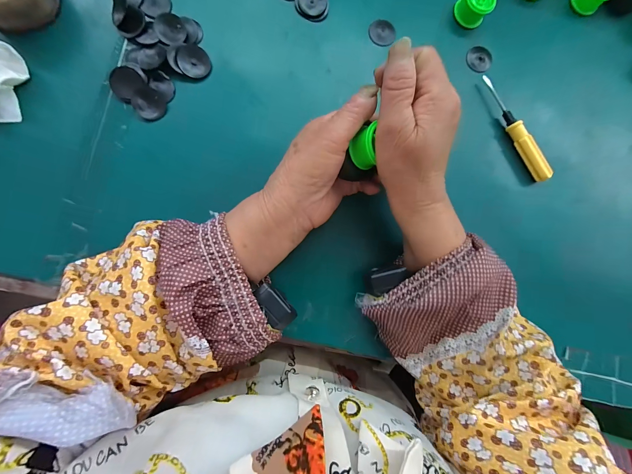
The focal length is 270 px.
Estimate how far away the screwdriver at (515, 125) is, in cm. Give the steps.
Opposite edges: (484, 74), (545, 180)
Physical span across the line of sight ≈ 12.8 cm
Apparent span = √((545 − 484)² + (180 − 74)²) = 122 px
Depth = focal length × physical span / apparent span = 270 × 12.8 / 122 = 28.3 cm
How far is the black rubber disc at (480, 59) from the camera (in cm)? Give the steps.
Opposite edges: (479, 45), (479, 73)
Physical span across the line of sight ≈ 3.0 cm
Apparent span = 73 − 45 = 28 px
Depth = focal length × physical span / apparent span = 270 × 3.0 / 28 = 28.9 cm
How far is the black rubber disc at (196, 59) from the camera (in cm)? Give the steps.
Opposite edges: (176, 62), (211, 62)
Physical span across the line of sight ≈ 3.3 cm
Apparent span = 211 − 176 = 35 px
Depth = focal length × physical span / apparent span = 270 × 3.3 / 35 = 25.5 cm
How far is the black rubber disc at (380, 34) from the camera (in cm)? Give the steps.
Opposite edges: (368, 32), (396, 32)
Physical span across the line of sight ≈ 2.9 cm
Apparent span = 396 − 368 = 28 px
Depth = focal length × physical span / apparent span = 270 × 2.9 / 28 = 28.0 cm
